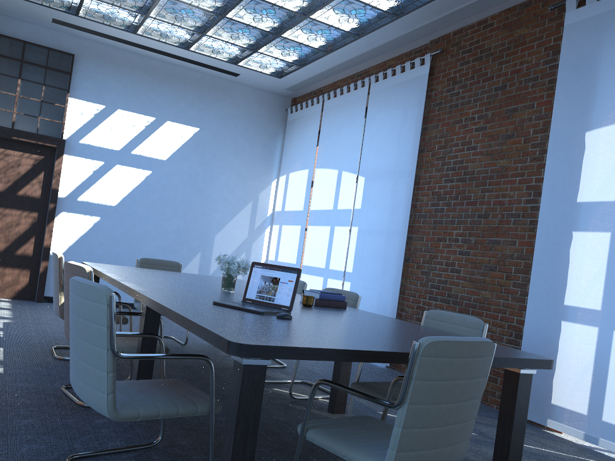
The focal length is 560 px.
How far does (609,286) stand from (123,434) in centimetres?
370

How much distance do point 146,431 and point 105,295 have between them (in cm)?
134

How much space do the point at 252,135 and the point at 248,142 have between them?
14 cm

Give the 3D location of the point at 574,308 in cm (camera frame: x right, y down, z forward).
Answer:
(220, 64, 460)

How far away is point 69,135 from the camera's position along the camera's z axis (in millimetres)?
8411

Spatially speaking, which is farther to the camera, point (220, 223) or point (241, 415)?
point (220, 223)

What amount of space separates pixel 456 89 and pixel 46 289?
6.38 m

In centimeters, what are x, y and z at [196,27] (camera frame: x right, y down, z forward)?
(-147, -269, 754)

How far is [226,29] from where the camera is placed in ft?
24.6

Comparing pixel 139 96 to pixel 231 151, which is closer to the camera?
pixel 139 96

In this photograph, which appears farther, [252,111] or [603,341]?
[252,111]

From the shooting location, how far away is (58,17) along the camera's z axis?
7807 millimetres

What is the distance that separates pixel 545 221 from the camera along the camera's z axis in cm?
497

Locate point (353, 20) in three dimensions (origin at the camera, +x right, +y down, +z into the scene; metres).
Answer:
(0.54, -2.46, 6.69)

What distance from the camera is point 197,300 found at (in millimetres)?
3407

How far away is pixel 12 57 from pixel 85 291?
6.96 metres

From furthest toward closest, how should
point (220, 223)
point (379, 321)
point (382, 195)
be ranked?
point (220, 223), point (382, 195), point (379, 321)

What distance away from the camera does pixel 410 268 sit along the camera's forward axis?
6601mm

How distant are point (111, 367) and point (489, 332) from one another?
406 cm

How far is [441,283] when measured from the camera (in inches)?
241

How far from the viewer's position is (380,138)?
292 inches

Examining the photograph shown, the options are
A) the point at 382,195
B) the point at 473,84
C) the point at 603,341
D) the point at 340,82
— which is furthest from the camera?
the point at 340,82

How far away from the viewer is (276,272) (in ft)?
11.3
